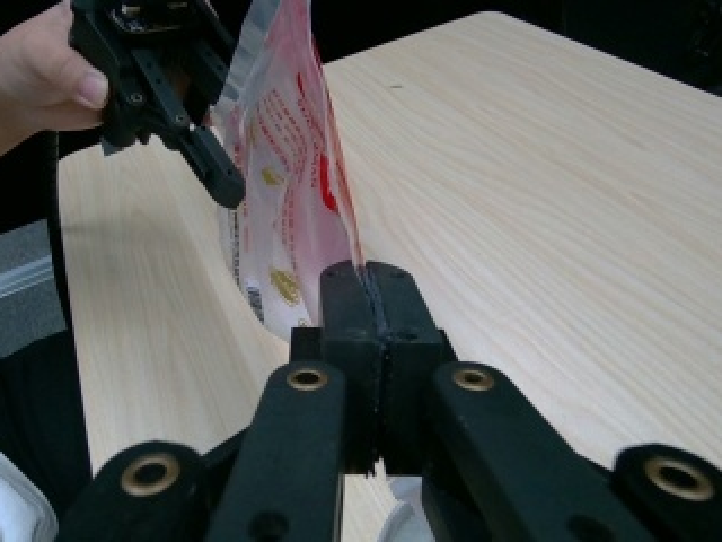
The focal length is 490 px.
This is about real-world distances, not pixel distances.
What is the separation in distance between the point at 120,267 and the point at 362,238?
19.9 cm

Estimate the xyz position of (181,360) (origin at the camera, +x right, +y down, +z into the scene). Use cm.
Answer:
(-12.1, 6.0, 32.0)

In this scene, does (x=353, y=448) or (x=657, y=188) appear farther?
(x=657, y=188)

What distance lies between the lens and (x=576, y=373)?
29.6 cm

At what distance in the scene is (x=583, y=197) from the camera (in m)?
0.399

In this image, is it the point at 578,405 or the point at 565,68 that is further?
the point at 565,68

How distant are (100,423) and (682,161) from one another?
0.479m

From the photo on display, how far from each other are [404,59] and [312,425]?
1.976 feet

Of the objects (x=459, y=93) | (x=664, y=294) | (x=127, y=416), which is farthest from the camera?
(x=459, y=93)

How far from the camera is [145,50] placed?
0.780 feet

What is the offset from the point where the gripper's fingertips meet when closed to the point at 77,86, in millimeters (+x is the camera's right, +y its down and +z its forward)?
(-142, -99, 122)

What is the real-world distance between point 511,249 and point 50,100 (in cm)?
32.3

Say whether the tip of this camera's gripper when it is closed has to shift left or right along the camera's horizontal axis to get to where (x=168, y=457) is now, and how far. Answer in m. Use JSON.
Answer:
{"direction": "left", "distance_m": 0.023}

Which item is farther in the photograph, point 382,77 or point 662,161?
point 382,77

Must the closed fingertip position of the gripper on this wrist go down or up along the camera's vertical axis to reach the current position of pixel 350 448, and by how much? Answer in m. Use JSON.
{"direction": "down", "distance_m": 0.022}

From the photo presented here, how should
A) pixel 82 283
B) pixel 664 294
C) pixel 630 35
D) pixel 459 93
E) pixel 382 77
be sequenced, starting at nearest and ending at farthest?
pixel 664 294 < pixel 82 283 < pixel 459 93 < pixel 382 77 < pixel 630 35

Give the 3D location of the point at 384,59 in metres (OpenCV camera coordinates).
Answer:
(0.027, -0.256, 0.598)

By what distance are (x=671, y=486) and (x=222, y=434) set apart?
0.264 m

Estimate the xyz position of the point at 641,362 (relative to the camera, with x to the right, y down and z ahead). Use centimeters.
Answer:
(16.2, 5.3, 29.8)

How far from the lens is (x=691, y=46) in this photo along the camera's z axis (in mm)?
1421

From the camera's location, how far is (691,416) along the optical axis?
0.275 m

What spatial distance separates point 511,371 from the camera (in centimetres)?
30.0

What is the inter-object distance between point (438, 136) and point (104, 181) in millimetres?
334

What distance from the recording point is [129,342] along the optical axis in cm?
33.4

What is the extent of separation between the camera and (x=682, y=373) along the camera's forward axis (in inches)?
11.48

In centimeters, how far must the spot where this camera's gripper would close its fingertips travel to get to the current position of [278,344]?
22.2

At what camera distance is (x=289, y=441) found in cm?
6.0
